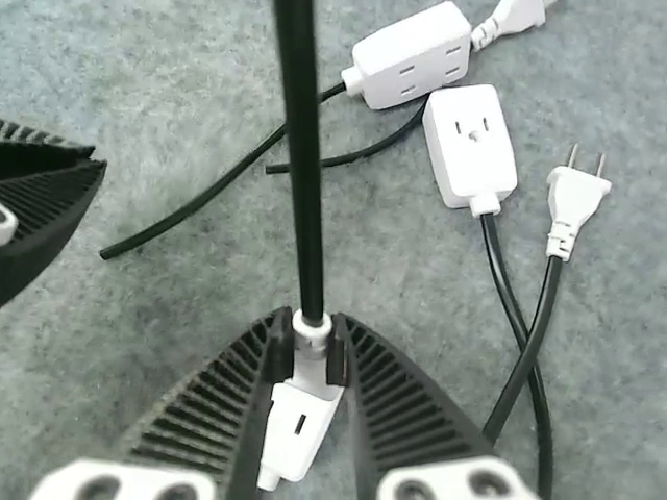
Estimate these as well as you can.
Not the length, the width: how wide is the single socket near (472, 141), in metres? 0.033 m or so.
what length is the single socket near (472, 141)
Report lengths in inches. Around 2.2 in long.
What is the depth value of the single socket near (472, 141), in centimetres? 20.3 cm from the camera.
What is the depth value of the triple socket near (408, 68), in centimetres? Roughly 20.4 cm.
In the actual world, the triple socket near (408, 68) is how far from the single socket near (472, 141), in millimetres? Looks like 42 mm.
